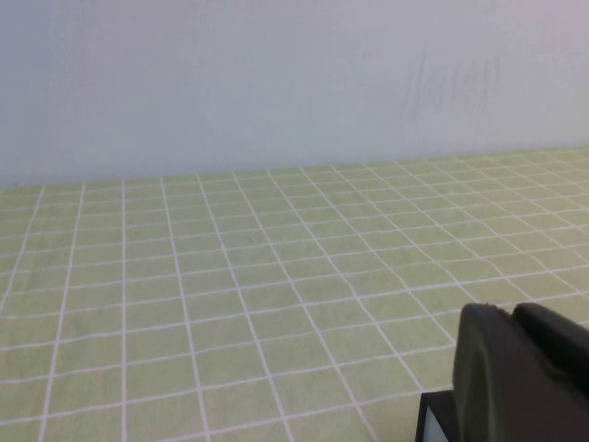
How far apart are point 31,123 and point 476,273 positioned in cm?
51.2

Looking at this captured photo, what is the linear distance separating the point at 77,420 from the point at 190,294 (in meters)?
0.144

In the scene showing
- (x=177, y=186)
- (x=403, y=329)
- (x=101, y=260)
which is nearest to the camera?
(x=403, y=329)

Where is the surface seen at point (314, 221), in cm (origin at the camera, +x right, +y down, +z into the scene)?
(2.4, -0.7, 58.1)

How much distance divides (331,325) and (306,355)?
0.129 ft

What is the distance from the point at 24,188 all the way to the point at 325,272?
0.408 m

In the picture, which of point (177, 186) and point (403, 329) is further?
point (177, 186)

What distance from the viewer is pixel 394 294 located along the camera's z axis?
45.4 cm

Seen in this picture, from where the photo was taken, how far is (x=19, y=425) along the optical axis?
33.4 cm

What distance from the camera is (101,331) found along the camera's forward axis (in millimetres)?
417

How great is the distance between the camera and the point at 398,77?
2.350 feet

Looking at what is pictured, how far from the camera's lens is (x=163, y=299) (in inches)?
17.86

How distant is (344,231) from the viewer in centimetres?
56.0

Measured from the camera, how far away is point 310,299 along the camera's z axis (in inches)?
17.71

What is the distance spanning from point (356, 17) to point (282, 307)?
397mm

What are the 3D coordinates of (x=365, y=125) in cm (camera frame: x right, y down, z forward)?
(9.9, -13.6, 73.7)

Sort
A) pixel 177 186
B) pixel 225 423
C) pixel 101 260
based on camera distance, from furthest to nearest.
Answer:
1. pixel 177 186
2. pixel 101 260
3. pixel 225 423

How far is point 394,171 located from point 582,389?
0.644 meters

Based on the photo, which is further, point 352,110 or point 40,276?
point 352,110

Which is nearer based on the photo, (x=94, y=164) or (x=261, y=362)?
(x=261, y=362)

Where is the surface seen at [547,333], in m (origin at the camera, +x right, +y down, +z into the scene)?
(0.043, 0.018, 0.095)

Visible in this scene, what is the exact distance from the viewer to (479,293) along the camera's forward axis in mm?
454

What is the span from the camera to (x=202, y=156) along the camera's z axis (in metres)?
0.709
